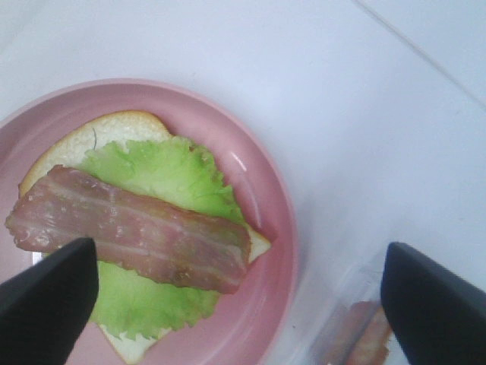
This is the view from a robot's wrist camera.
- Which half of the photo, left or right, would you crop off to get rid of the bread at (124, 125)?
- Left.
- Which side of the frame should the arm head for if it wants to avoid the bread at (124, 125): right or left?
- Right.
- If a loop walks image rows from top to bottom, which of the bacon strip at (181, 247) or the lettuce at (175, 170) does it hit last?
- The bacon strip.
